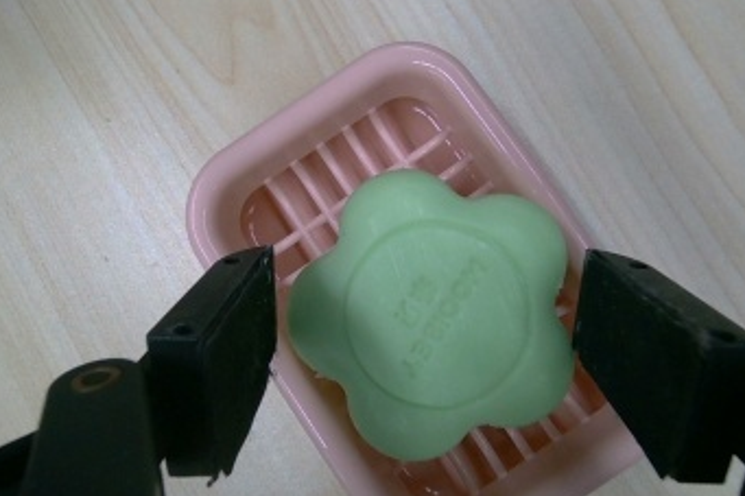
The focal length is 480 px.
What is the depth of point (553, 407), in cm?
10.2
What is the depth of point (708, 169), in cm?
14.7
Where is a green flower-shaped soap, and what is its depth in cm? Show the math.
Pixel: (431, 317)
Edge pixels: (420, 172), (438, 457)
Size in pixels = sqrt((438 - 420)^2 + (457 - 172)^2) = 286 px
Physical size ≈ 6.1 cm
Distance from the camera = focal length * physical size / size in pixels = 480 * 6.1 / 286 = 10.2 cm
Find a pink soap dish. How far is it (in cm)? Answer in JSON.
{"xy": [245, 199], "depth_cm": 12.9}
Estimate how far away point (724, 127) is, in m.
0.147
